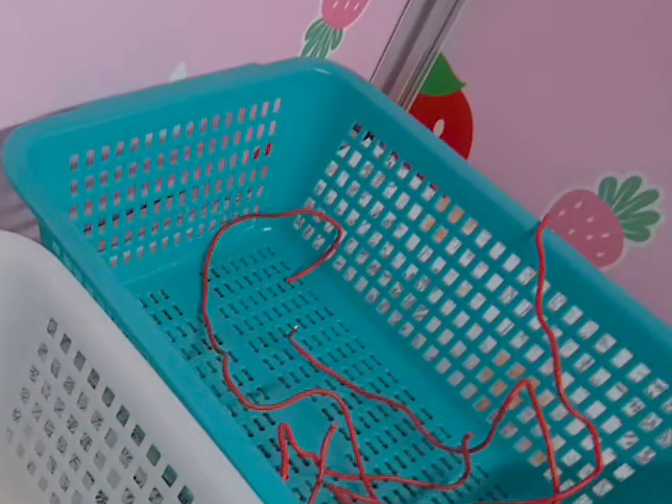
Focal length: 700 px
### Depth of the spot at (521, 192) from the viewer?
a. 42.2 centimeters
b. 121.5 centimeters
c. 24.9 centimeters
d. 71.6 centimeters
d.

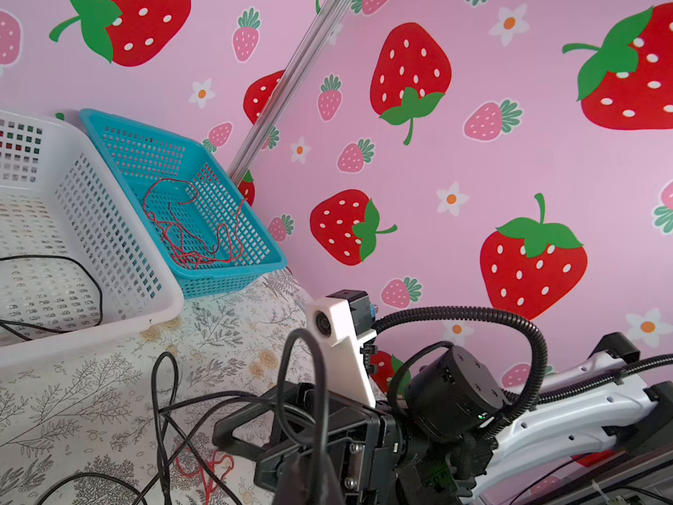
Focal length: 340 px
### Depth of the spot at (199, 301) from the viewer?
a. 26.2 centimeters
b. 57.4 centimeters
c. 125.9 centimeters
b.

